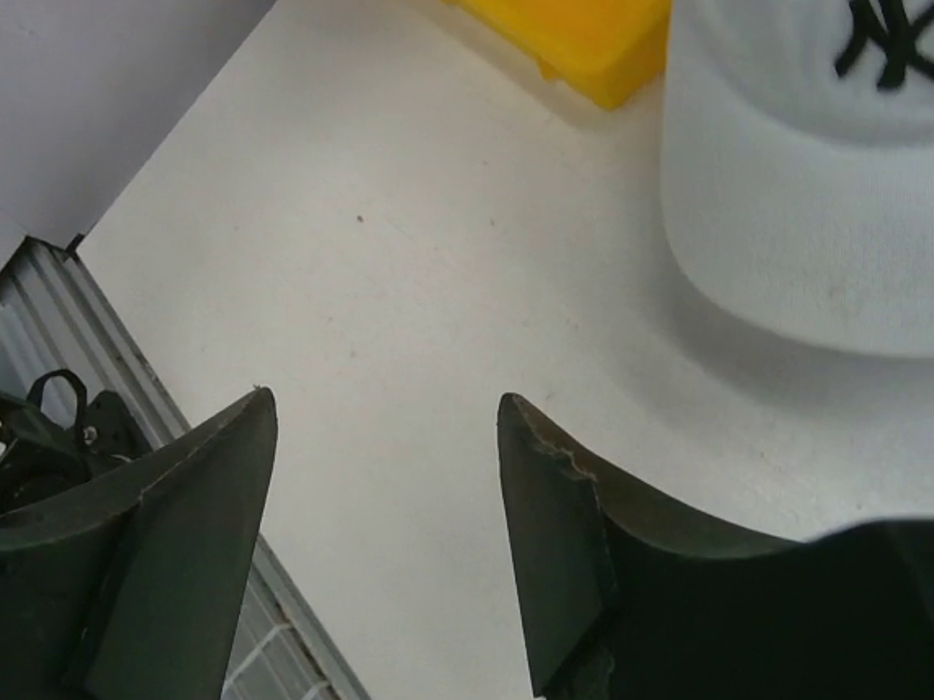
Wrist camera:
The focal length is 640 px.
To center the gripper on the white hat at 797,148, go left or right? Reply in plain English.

Aligning the TCP with the white hat at 797,148 requires a shift to the right.

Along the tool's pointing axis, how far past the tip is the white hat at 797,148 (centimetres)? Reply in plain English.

The along-axis distance from the fingertips to the white hat at 797,148 works out to 11.3 centimetres.

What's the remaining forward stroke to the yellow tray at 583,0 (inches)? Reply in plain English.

The axial distance from the jaws to the yellow tray at 583,0 is 15.1 inches.

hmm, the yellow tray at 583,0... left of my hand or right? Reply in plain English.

From the hand's current position, the yellow tray at 583,0 is to the right.

